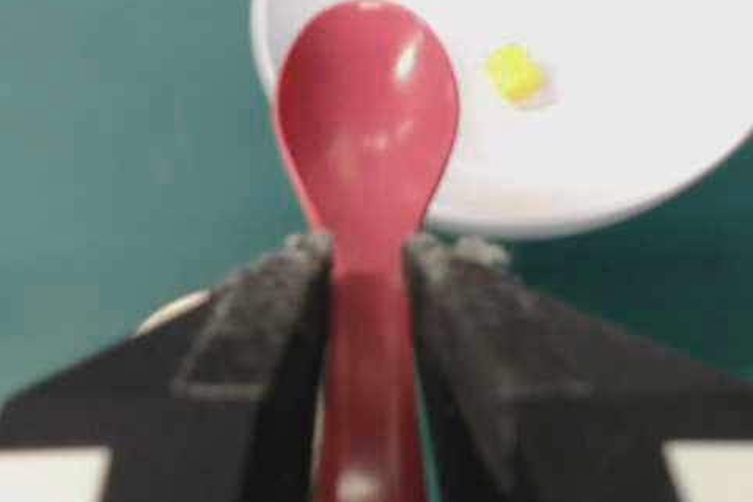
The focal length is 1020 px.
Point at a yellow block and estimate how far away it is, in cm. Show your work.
Location: (514, 73)
Edge pixels: (495, 50), (531, 94)
Size in the image = sqrt((531 - 495)^2 + (94 - 50)^2) = 57 px
Real size ≈ 1.9 cm
Depth = focal length * real size / size in the image = 1020 * 1.9 / 57 = 34.0 cm
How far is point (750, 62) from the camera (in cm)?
29.1
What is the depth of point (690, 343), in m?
0.312
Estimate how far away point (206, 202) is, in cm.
35.6
